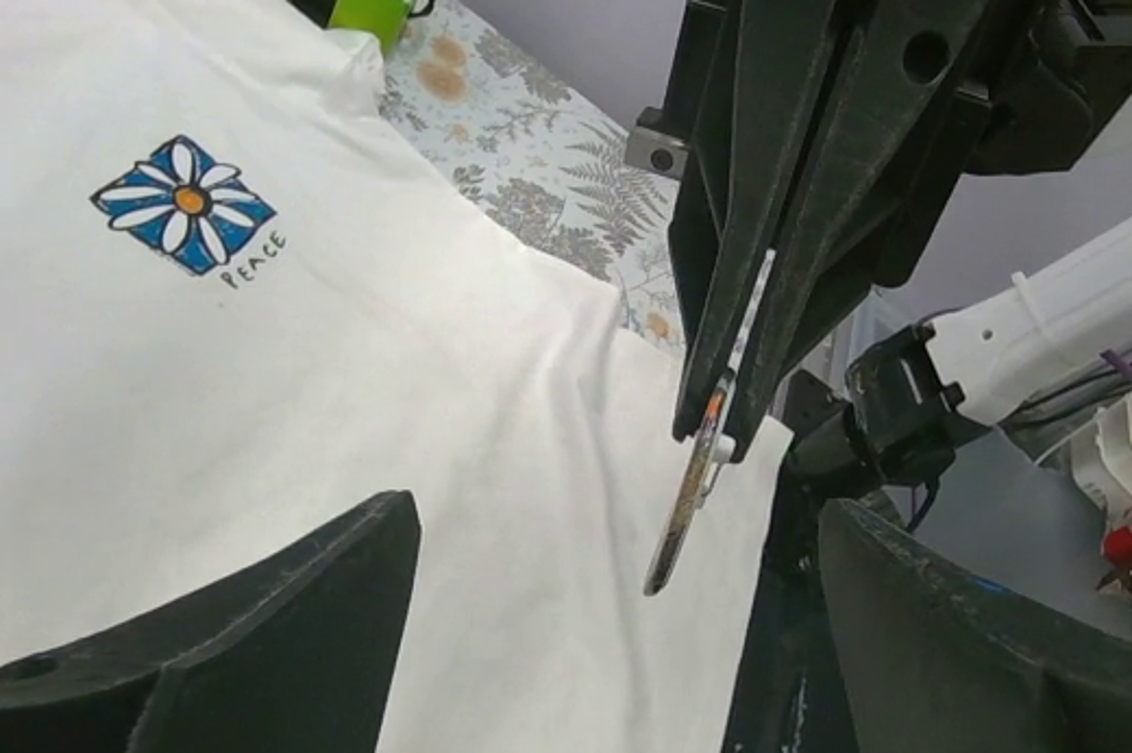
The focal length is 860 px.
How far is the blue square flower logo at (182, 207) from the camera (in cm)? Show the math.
True size: about 7.4 cm
Edges: (143, 161), (227, 261)
Size in the image = sqrt((227 - 143)^2 + (261 - 161)^2) = 131 px
Depth = focal length * true size / size in the image = 860 * 7.4 / 131 = 48.6 cm
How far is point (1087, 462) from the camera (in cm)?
85.5
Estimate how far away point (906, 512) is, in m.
0.691
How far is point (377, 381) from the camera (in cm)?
47.3
